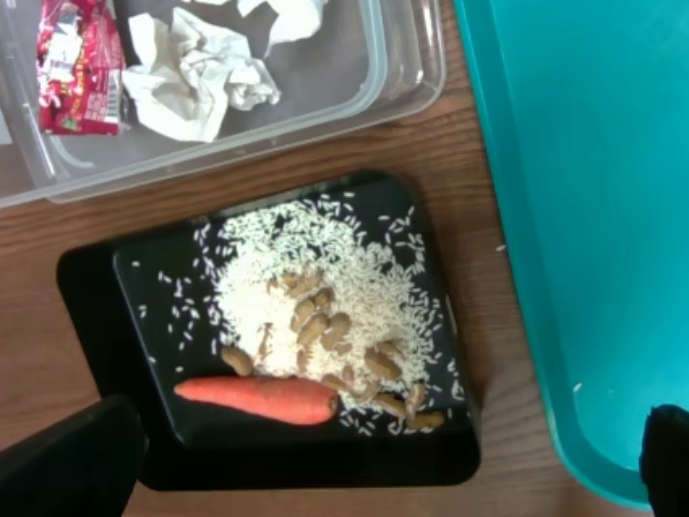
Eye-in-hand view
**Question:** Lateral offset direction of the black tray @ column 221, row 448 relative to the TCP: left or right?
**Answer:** My answer: left.

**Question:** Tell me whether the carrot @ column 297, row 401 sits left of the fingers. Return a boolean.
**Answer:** True

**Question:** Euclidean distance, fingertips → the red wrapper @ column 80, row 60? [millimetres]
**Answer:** That's about 339 millimeters.

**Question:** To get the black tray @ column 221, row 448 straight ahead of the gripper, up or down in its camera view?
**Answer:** The answer is down.

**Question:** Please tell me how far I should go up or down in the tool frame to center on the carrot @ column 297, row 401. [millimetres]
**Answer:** Go 174 millimeters down.

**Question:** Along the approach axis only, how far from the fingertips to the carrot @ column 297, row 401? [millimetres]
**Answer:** About 190 millimeters.

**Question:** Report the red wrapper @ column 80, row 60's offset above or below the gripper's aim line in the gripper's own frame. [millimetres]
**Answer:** It's 28 millimeters up in the gripper's frame.

